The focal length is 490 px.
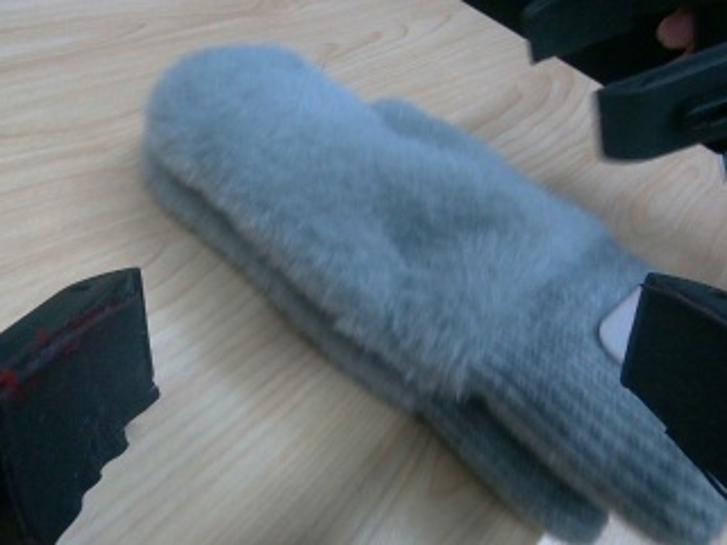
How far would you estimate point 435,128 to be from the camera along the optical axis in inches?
7.86

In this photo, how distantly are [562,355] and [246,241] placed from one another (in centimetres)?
11.3

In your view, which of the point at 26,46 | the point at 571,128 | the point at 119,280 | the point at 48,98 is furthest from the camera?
the point at 571,128

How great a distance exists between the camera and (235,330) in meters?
0.175

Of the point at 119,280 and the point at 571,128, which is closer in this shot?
the point at 119,280

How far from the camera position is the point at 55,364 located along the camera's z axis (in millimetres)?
60

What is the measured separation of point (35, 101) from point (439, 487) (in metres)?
0.240

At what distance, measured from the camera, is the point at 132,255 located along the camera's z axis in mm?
183

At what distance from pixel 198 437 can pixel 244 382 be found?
0.075 feet

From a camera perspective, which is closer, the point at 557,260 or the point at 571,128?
the point at 557,260

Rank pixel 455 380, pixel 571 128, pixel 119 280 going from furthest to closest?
pixel 571 128 > pixel 455 380 > pixel 119 280

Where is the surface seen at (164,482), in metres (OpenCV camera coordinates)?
(-0.057, 0.060, 0.137)

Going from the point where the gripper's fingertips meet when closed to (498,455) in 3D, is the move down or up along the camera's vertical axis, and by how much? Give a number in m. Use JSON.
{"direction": "down", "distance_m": 0.048}

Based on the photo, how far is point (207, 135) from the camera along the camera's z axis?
17.1 centimetres

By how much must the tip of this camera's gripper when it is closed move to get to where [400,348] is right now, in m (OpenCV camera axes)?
(0.007, 0.015, 0.036)

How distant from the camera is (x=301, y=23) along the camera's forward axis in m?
0.340

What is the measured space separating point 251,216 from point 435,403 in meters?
0.086

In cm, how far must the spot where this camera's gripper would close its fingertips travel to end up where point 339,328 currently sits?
4.9

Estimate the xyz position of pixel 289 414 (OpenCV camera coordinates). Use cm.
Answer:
(-2.4, 4.7, 16.1)

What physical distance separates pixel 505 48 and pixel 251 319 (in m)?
0.342

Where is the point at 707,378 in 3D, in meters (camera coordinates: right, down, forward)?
(0.052, 0.016, 0.077)

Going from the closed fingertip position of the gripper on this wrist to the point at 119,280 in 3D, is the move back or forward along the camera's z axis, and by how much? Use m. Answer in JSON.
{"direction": "back", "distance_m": 0.037}

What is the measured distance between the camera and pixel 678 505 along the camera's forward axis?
0.114 meters

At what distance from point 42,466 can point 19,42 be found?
27.5cm

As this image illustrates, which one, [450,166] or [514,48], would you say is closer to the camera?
[450,166]

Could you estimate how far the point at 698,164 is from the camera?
359 mm

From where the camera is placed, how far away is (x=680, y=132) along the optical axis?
0.456 feet
